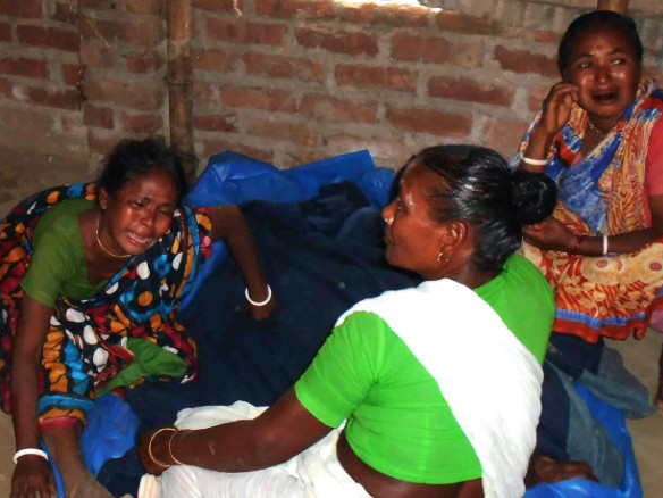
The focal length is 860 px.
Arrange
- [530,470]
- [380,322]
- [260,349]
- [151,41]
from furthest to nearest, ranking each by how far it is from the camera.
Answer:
1. [151,41]
2. [260,349]
3. [530,470]
4. [380,322]

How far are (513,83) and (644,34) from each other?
1.55ft

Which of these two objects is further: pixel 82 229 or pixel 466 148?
pixel 82 229

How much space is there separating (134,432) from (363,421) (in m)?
1.02

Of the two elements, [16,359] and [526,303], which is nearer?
[526,303]

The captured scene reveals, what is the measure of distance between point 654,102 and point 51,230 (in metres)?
1.78

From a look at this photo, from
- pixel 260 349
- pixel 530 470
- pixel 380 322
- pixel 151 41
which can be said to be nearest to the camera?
pixel 380 322

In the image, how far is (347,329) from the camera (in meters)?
1.53

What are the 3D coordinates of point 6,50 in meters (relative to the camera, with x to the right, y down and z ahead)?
(-1.42, -0.87, 3.78)

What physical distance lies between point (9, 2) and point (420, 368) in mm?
2918

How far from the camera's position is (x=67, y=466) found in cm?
225

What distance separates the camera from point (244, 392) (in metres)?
2.57

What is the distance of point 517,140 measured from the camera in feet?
10.7

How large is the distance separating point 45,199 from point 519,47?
1716 mm

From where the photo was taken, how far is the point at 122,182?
2231 mm

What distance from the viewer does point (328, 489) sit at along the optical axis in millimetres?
1727

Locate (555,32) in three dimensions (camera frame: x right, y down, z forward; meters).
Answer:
(0.79, -0.76, 3.03)

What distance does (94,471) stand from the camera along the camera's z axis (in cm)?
232

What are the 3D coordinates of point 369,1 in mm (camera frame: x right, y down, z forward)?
(141, -916, 3201)

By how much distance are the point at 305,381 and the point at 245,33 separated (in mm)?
2114

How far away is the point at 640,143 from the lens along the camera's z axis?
8.49 ft

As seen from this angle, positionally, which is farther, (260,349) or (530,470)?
(260,349)

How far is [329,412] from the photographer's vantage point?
157cm
